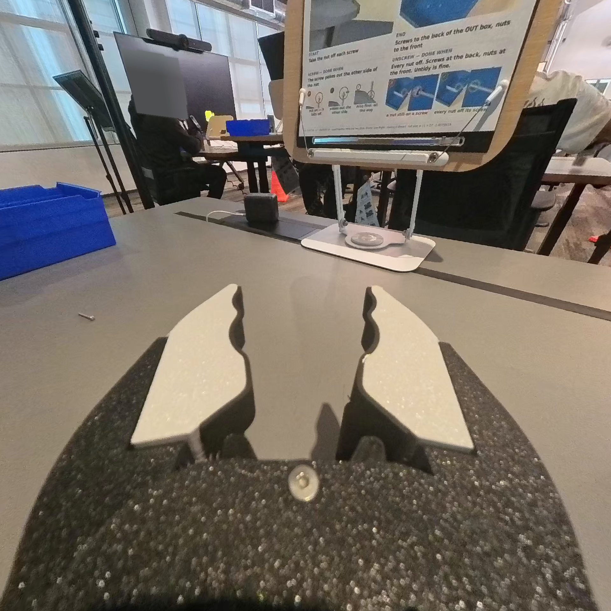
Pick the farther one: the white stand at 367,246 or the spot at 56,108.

the spot at 56,108

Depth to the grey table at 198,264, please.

around 0.449 metres

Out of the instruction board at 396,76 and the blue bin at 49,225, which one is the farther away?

the blue bin

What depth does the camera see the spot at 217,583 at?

around 0.038 metres

